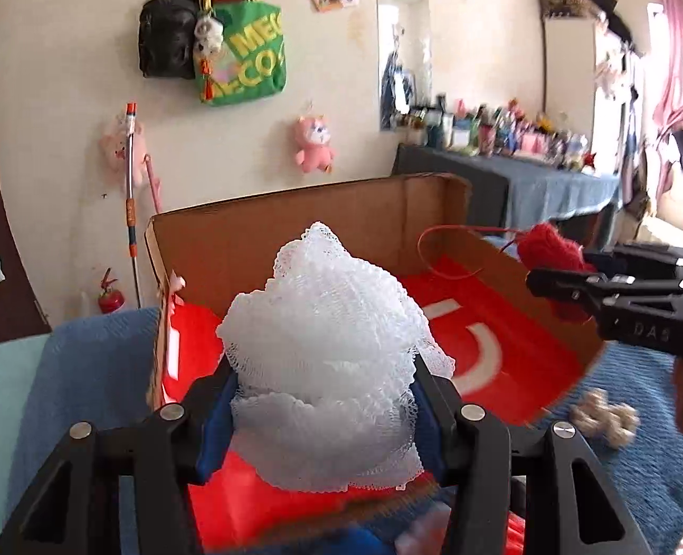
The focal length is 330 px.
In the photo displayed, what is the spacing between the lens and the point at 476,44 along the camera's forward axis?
1.325 m

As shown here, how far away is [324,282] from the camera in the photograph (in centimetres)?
9.9

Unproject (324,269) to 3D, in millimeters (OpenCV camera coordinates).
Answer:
(-5, -2, 102)

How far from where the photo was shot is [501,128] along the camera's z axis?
139.5 cm

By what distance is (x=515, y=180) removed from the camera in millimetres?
913

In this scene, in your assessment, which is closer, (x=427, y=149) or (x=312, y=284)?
(x=312, y=284)

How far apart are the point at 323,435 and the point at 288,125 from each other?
51.42 inches

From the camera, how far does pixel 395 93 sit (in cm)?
130.9

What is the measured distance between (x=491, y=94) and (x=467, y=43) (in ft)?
1.110

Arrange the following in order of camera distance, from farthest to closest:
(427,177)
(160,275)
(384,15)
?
(384,15), (427,177), (160,275)

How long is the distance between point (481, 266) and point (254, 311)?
1.116 feet

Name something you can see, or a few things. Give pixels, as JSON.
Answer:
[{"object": "white mesh bath puff", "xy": [323, 351]}]

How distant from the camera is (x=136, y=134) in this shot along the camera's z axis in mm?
912

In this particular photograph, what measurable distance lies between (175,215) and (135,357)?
0.160m

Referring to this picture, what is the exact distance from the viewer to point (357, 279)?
0.103m

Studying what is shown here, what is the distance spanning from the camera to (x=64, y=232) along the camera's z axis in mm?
985

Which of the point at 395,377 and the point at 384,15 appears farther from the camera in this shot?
the point at 384,15

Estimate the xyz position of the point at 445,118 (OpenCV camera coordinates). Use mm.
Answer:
(491, -722, 1320)
